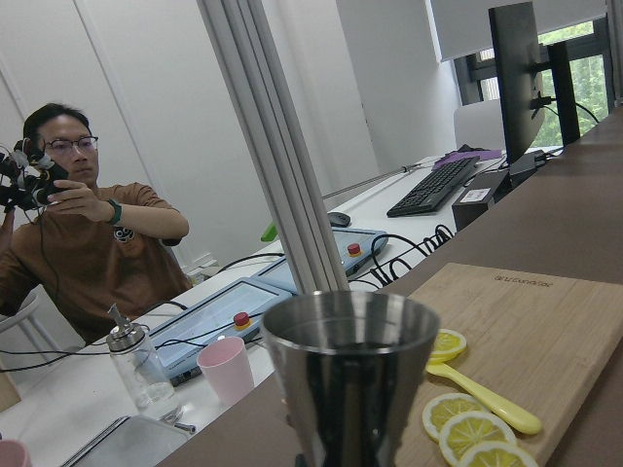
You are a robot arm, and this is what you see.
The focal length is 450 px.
### How far away from the viewer does point (141, 313) sit? [meters] Just the number.
1.37

### Between point (76, 143) and point (262, 284), what's the distance? [meters] Just the number.
0.76

### Quick one: how much further out is point (73, 17) than point (14, 421)? [meters] Just the number.
1.28

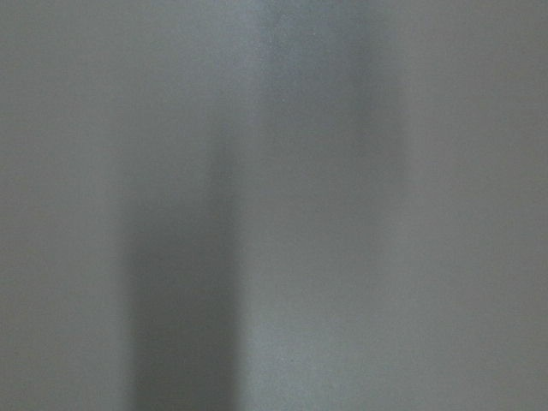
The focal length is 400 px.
### How far away from the viewer does point (43, 128) sit? [meters] Just the number.
0.36

### Between point (457, 305) and point (263, 288), what's the distance? [meters] Just the number.
0.17

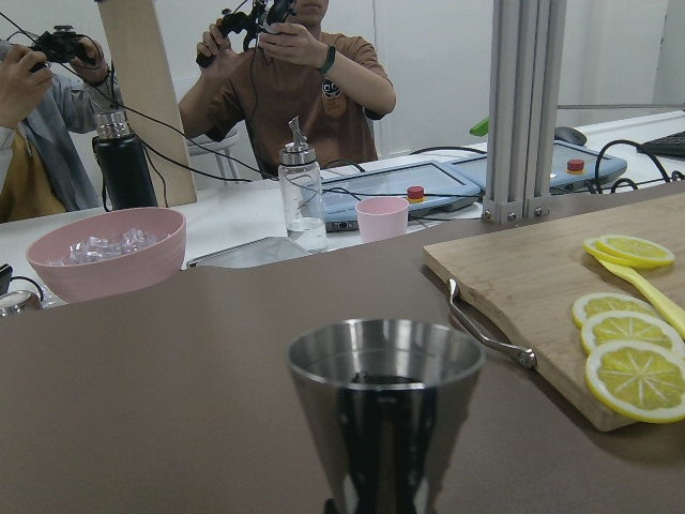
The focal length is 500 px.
### How far away from the viewer does point (225, 414) sit? [meters] Just the number.
0.32

### Between point (507, 38) and point (396, 193), what's the distance? [meters] Just the number.
0.47

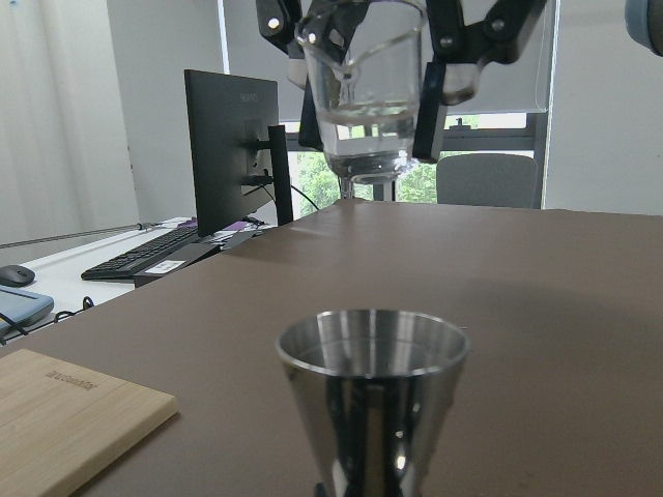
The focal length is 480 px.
### How far away from the viewer does point (75, 48) sit? [meters] Just the number.
2.23

### Between point (410, 261) and point (424, 311), what's the distance? [meters] Just the number.
0.22

